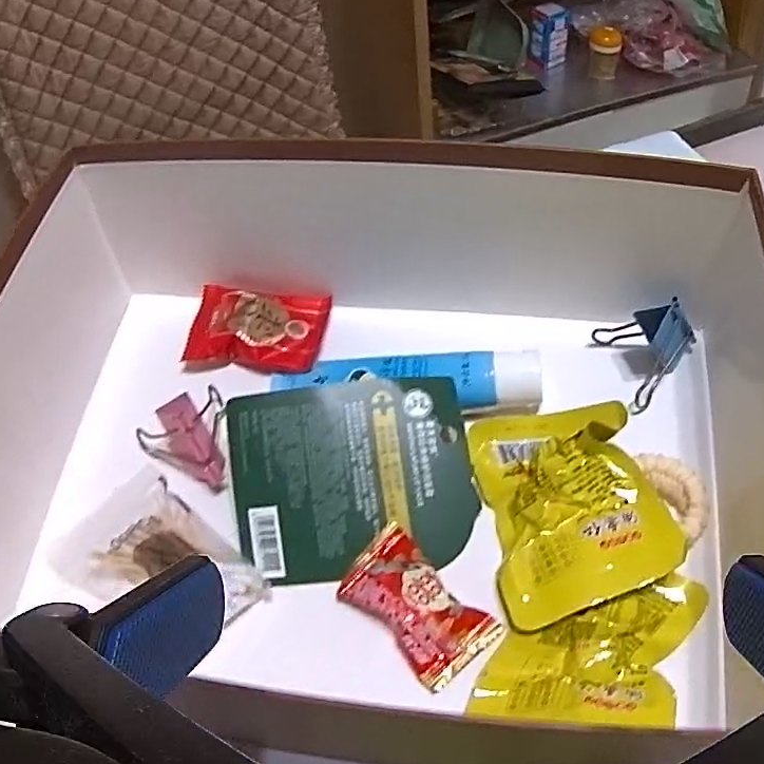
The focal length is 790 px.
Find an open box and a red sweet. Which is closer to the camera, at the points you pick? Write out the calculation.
Open box: pixel (406, 231), depth ≈ 38.6 cm
Red sweet: pixel (416, 608), depth ≈ 31.9 cm
Depths: 31.9 < 38.6
Closer to the camera: red sweet
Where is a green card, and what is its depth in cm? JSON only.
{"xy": [341, 477], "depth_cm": 35.0}
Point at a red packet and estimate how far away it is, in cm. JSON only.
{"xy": [258, 323], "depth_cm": 40.8}
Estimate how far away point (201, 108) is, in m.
0.91
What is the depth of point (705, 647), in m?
0.32
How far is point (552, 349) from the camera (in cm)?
41.7
